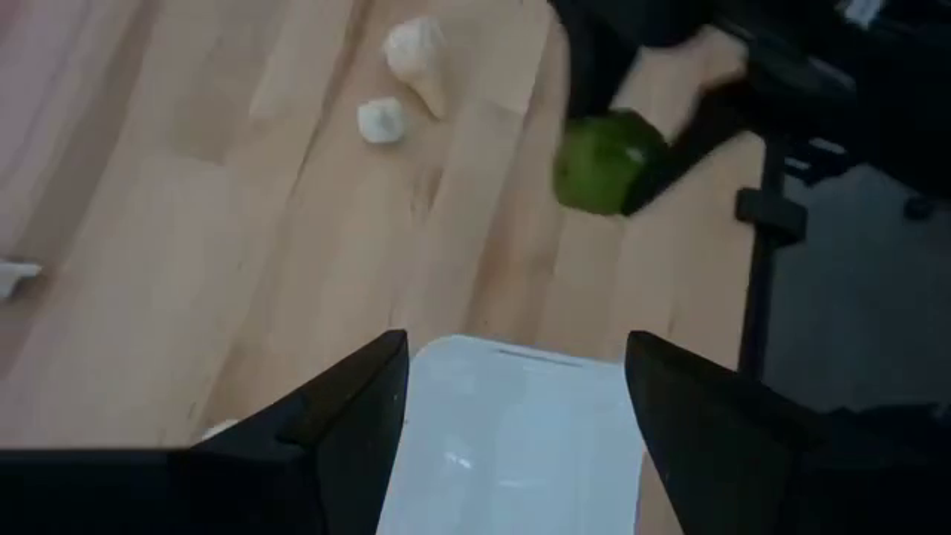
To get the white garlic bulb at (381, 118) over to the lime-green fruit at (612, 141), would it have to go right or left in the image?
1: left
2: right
2
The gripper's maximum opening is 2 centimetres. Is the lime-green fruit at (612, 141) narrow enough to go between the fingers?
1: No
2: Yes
1
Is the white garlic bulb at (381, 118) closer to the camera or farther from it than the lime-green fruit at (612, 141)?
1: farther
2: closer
1
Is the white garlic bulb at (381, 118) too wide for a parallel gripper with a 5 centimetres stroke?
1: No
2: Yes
1
